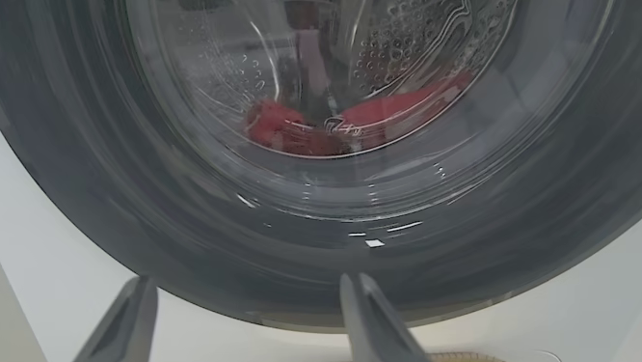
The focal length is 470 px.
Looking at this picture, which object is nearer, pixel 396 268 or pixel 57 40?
pixel 57 40

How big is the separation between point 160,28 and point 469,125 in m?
0.229

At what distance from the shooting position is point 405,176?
1.204 feet

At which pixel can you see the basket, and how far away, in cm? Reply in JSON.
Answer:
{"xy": [491, 361], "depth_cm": 44.8}

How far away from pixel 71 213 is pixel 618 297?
45.3 centimetres

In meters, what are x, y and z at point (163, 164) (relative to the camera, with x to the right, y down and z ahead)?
(-0.103, -0.011, 0.302)

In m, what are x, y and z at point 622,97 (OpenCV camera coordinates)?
(0.176, -0.049, 0.313)

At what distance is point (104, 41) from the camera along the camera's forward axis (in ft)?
0.892

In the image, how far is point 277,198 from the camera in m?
0.357

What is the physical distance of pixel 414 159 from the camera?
373 mm

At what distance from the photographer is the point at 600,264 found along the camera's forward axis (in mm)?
423

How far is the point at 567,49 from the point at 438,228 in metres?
0.140

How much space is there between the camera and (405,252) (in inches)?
13.63

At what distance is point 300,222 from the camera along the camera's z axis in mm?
345

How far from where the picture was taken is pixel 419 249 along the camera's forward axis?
1.134 ft

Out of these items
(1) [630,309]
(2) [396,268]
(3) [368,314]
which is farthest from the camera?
(1) [630,309]

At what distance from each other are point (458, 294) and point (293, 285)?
0.118m

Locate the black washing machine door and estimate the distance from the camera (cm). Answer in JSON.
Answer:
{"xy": [57, 109], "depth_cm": 25.8}

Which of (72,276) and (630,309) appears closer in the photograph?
(72,276)

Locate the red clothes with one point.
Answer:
(298, 132)
